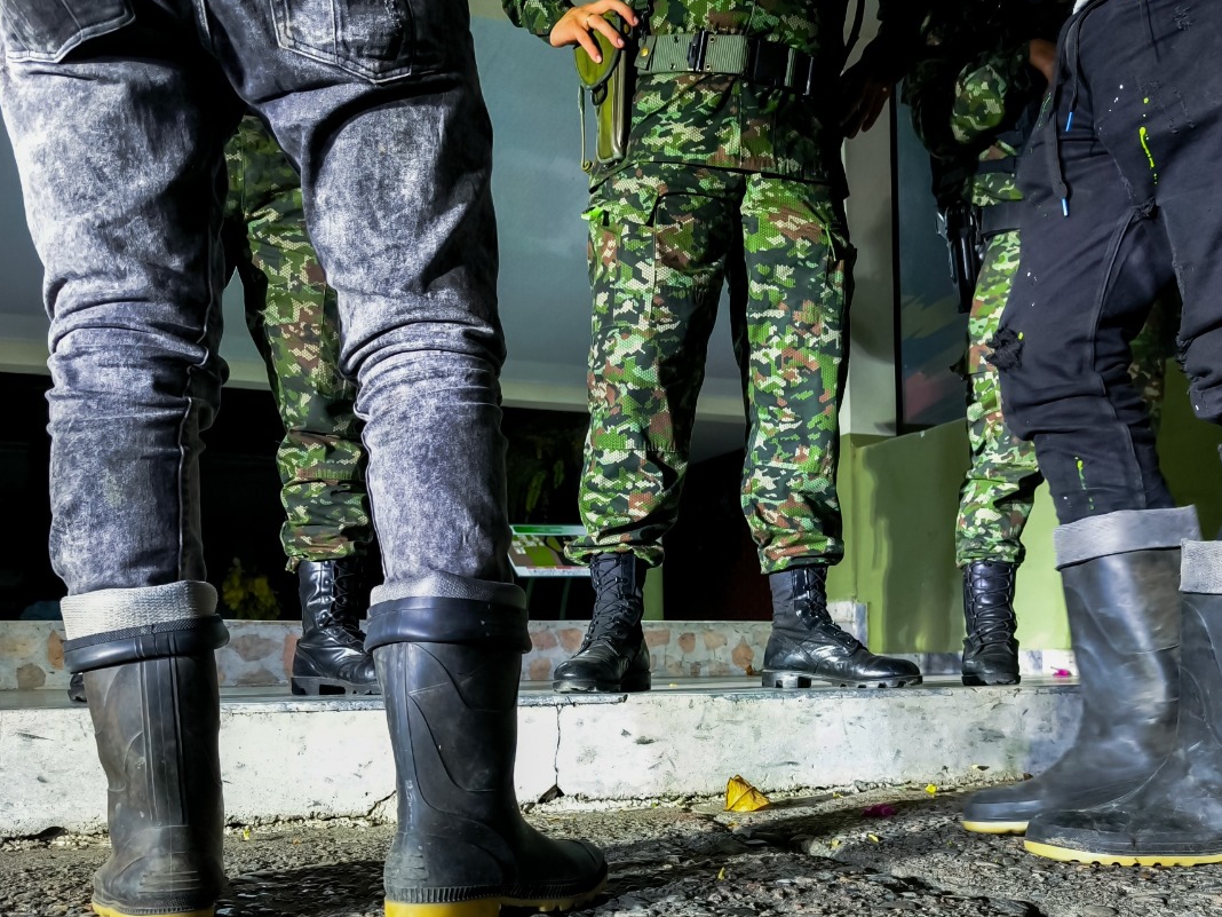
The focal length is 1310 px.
> Tell me if point 148,326 is farther away than point 712,124. Reply YES or NO.
NO
> How much farther into the scene does the camouflage trousers near 298,350 lie than point 1198,236? [m]
roughly 0.85 m
> Tell me how far into the scene point 1134,622 sits, measured from the camera. [m]
roughly 1.53 m
> Can you estimate how far point 712,124 is from the camouflage trousers near 298,350? [m]
roughly 0.81 m
> Point 148,326 from point 1198,236, distance? [m]
roughly 1.08 m
